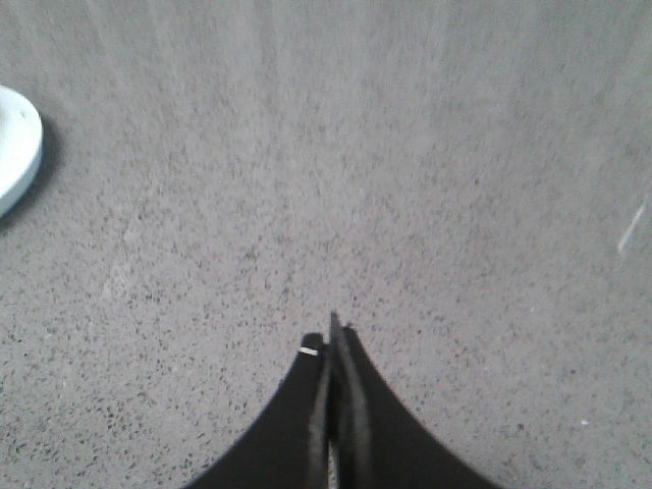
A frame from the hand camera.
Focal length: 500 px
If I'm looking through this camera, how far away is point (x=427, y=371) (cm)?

approx. 26.4 cm

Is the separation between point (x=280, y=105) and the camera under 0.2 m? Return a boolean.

false

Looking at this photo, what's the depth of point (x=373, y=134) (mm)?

approx. 393 mm

